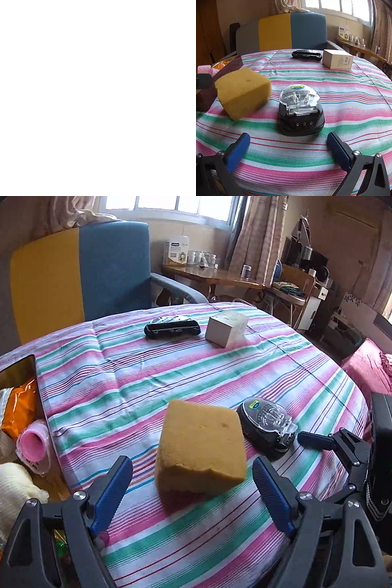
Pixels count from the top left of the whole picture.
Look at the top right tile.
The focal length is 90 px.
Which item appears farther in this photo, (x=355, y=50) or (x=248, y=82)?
(x=355, y=50)

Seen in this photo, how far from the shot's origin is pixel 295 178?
0.221 ft

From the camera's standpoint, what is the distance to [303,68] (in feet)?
0.84

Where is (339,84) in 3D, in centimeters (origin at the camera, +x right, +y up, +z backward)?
(10.4, 3.3, -19.2)

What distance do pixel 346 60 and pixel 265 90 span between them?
25.6 centimetres

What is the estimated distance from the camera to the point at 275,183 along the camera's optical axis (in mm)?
63

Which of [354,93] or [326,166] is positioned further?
[354,93]

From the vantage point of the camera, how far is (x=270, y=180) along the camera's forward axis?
0.214ft

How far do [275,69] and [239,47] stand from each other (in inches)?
41.78

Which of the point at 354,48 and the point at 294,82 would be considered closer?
the point at 294,82

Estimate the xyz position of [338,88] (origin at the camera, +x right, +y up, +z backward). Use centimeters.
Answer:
(9.5, 2.2, -18.0)

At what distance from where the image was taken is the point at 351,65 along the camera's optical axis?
25.7cm

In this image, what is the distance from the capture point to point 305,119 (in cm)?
10.1

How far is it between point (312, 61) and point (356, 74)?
0.503 feet

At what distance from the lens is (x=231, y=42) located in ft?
2.99

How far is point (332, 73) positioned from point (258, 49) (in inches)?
38.48

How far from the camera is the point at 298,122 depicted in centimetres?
10.0
